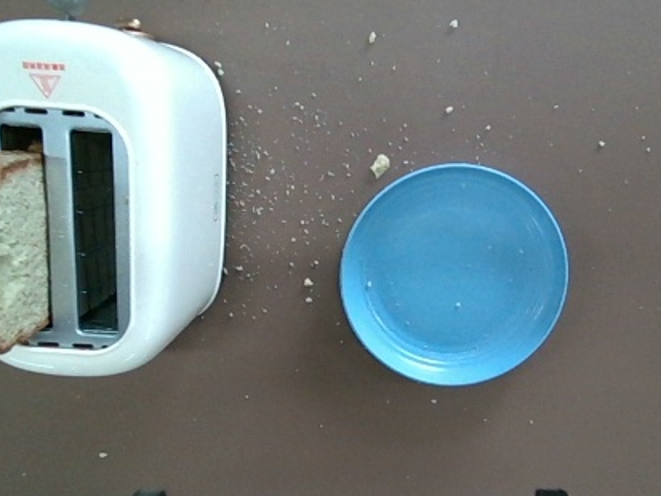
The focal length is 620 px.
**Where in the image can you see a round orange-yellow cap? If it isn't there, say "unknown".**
unknown

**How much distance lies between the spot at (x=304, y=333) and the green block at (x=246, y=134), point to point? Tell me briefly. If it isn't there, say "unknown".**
unknown

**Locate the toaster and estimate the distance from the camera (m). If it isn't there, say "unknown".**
(x=162, y=184), 0.393 m

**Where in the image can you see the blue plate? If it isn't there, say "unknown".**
(x=456, y=276)

